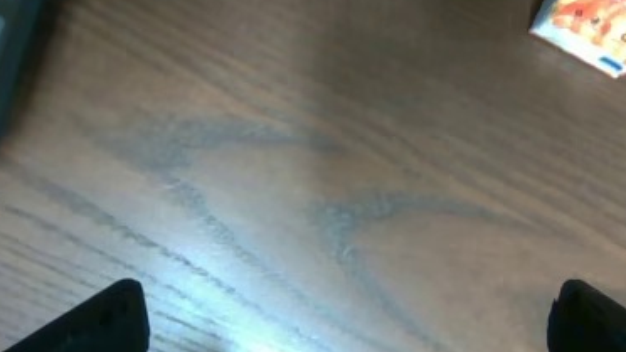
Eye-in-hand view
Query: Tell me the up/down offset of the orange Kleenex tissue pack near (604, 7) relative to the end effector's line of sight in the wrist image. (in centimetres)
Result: up: 0.8 cm
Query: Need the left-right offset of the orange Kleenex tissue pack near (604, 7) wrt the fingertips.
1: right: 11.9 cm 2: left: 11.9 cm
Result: 1: right: 11.9 cm
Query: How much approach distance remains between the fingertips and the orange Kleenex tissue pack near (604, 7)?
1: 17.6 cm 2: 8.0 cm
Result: 1: 17.6 cm
